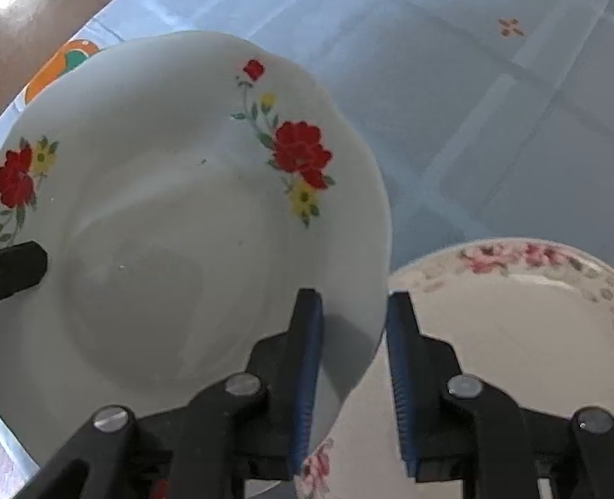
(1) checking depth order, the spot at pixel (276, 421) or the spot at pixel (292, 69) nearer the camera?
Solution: the spot at pixel (276, 421)
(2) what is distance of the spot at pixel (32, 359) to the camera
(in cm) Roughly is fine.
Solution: 16cm
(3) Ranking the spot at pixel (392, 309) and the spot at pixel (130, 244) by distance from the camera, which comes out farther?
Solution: the spot at pixel (130, 244)
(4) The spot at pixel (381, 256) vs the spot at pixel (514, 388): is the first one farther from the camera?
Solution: no
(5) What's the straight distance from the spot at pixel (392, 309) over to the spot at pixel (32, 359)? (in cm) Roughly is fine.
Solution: 15cm
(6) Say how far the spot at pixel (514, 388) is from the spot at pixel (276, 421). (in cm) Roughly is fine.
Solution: 14cm
